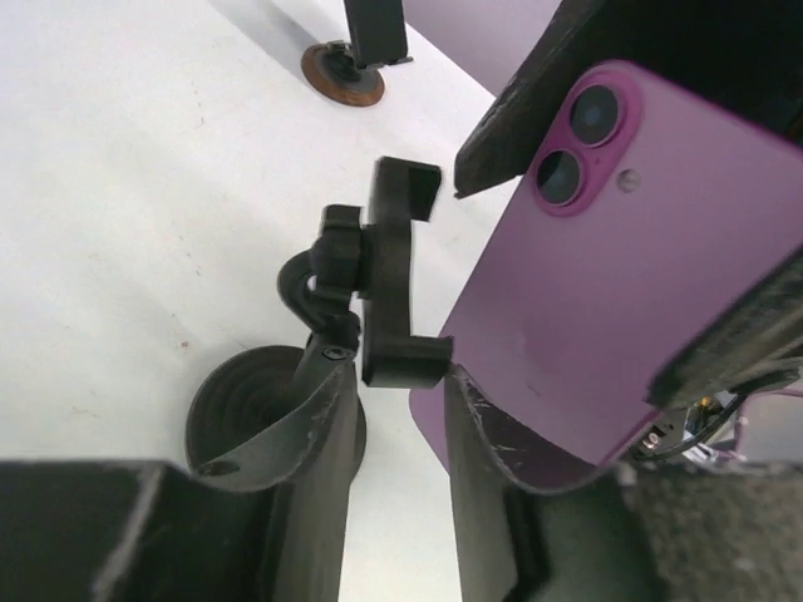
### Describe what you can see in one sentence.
Black gripper fingers are at a black stand with a round base on a white surface, while a pinkish-purple phone is held by dark fingers on the right and another round-based stand is near the top.

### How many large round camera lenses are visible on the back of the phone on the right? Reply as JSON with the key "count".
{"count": 2}

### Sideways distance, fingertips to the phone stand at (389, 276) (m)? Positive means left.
0.003

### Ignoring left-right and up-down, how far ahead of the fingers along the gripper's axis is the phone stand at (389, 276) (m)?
0.018

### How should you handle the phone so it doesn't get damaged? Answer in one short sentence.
Grip it gently but securely by its edges, without pressing on the camera lenses.

